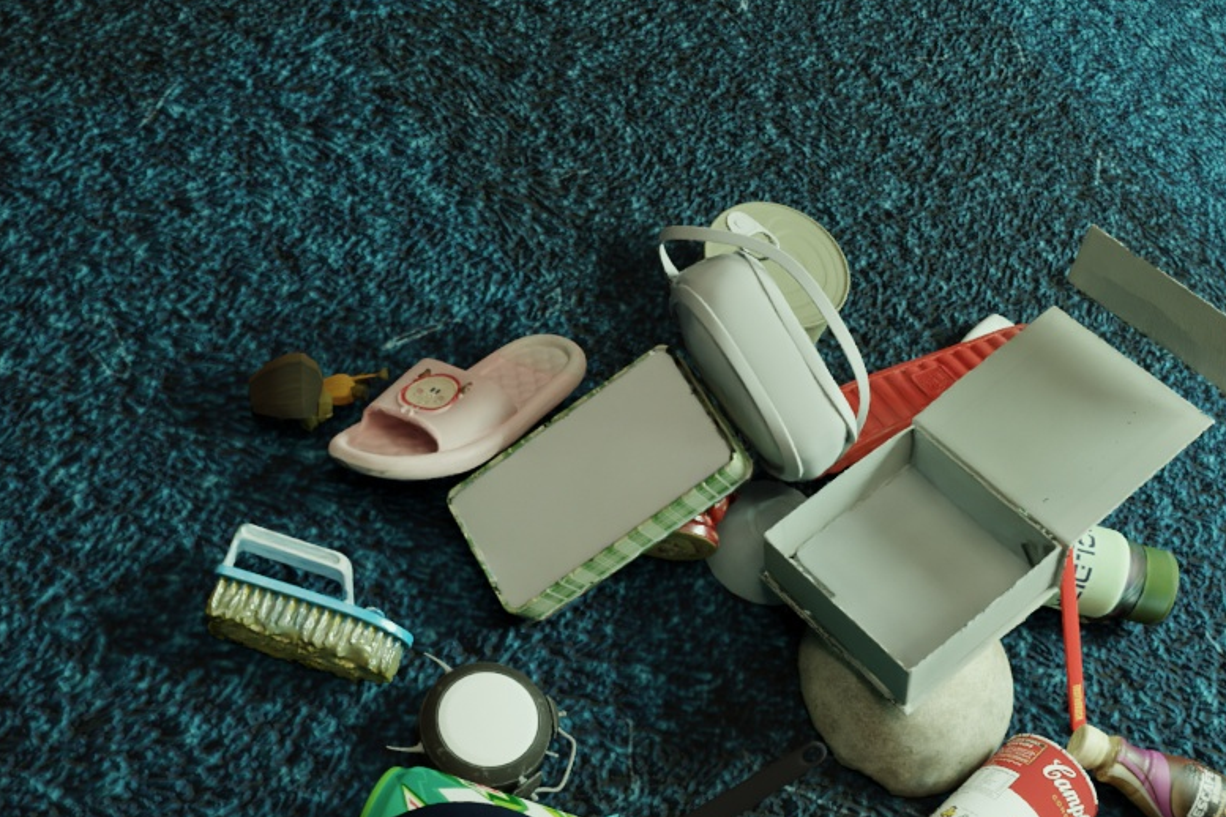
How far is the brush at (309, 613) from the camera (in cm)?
99.1
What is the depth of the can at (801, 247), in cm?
123.4
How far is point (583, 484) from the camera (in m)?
1.02
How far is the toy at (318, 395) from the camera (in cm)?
106.3
